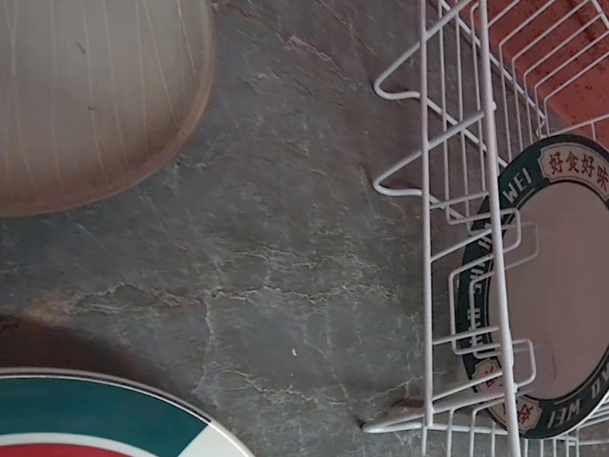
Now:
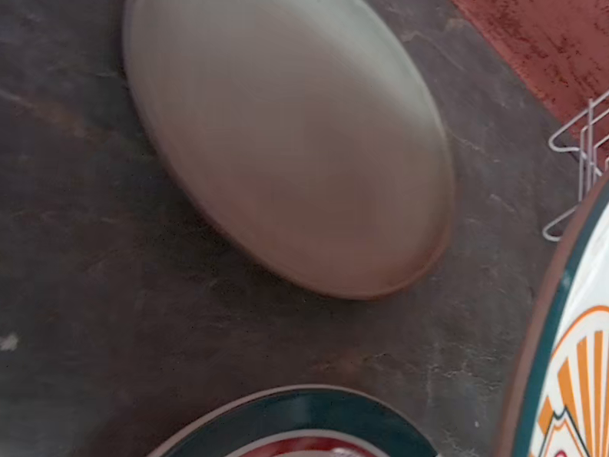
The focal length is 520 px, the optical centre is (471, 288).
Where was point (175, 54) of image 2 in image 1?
out of view
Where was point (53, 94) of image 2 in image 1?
out of view
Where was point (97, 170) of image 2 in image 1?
out of view
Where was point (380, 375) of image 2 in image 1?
[114, 320]
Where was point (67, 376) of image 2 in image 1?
out of view
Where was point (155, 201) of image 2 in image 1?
out of view
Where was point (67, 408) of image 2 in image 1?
out of view
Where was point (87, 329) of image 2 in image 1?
out of view
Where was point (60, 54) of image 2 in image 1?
out of view
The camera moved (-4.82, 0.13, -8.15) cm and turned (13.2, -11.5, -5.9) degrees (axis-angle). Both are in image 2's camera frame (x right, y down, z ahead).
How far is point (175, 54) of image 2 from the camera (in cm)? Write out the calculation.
In image 1: out of view, so can't triangulate
Depth by eye ~ 24.9 cm
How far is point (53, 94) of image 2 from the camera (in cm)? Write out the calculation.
In image 1: out of view, so can't triangulate
Depth by eye ~ 21.8 cm
